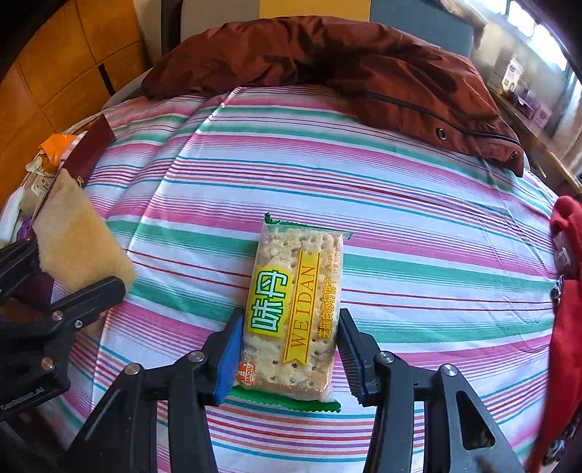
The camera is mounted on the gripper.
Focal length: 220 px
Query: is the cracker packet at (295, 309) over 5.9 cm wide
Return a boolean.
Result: false
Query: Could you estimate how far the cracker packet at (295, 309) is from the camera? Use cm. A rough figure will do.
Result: 11
